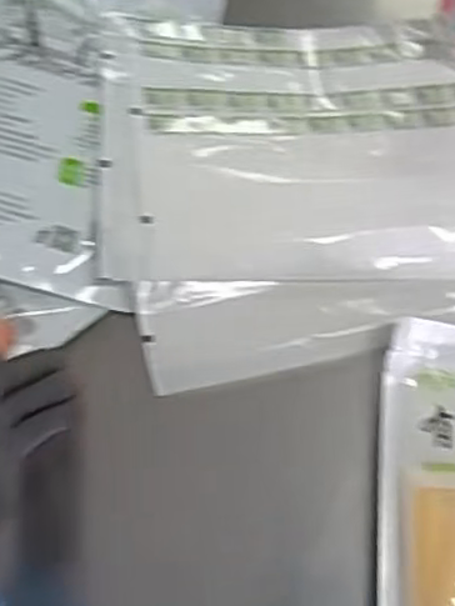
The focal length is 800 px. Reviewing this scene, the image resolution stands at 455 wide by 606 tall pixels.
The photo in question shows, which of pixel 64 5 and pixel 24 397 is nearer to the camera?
pixel 24 397

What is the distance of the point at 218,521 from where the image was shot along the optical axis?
0.556 meters

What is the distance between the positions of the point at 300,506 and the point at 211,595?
8.9 cm

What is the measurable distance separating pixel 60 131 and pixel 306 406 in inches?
9.73

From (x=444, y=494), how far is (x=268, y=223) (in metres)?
0.207

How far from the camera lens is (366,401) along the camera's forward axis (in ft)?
1.708

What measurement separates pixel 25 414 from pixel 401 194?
0.948 ft

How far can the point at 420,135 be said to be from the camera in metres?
0.570

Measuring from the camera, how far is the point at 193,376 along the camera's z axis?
0.531m

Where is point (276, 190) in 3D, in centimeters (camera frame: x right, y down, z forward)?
(3.4, -7.6, 54.4)

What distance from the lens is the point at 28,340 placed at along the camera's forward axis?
1.755 feet

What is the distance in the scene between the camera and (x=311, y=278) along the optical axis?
21.01 inches

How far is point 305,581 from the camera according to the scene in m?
0.526

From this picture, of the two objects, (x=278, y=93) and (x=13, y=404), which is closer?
(x=13, y=404)

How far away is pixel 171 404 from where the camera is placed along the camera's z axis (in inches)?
22.19

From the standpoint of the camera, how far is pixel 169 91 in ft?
1.839

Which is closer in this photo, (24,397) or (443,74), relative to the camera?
(24,397)

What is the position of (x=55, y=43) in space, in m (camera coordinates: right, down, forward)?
(-0.116, -0.177, 0.563)

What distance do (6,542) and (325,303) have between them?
274 mm

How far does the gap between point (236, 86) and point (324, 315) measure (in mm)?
176

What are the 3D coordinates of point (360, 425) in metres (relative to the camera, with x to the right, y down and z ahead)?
(0.088, 0.081, 0.522)
